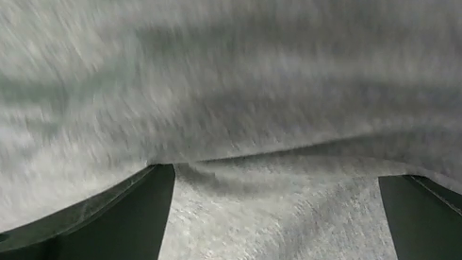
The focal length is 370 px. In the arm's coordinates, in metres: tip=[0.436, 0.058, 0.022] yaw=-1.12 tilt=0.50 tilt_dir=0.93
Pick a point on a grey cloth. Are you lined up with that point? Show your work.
Grey cloth: pixel (271, 42)
Where the gripper would land: (276, 169)
Offset right in the image ~ -0.001 m
Offset up in the image ~ 0.051 m
Image right, in the arm's axes = (cos(yaw), sin(yaw)) = (cos(-1.12), sin(-1.12)) = (0.436, -0.900)
Image up, in the arm's axes = (-sin(yaw), cos(yaw)) = (0.900, 0.436)
Move = offset right * image right + offset up * image up = -0.001 * (0.436, -0.900) + 0.051 * (0.900, 0.436) = (0.045, 0.023) m
New position = tip + move = (0.436, 0.058) + (0.045, 0.023) = (0.481, 0.081) m
Length of the move = sqrt(0.045**2 + 0.023**2) = 0.051 m
Lined up (within 0.02 m)? 0.051 >= 0.02, so no
